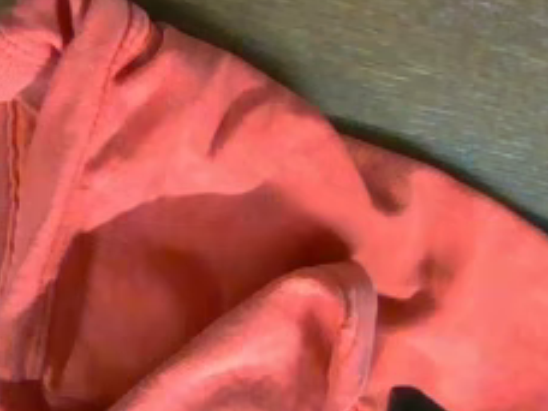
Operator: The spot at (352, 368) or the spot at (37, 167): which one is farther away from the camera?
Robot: spot at (352, 368)
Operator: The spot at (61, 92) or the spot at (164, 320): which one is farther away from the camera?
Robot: spot at (164, 320)
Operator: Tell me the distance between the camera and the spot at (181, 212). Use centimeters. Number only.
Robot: 22.5
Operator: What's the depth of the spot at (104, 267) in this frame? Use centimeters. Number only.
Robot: 22.3
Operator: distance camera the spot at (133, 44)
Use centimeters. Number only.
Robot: 19.8
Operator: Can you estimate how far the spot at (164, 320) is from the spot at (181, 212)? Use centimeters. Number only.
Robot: 3.3
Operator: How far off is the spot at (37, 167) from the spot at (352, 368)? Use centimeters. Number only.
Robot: 10.8
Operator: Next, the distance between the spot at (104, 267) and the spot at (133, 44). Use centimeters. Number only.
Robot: 6.6
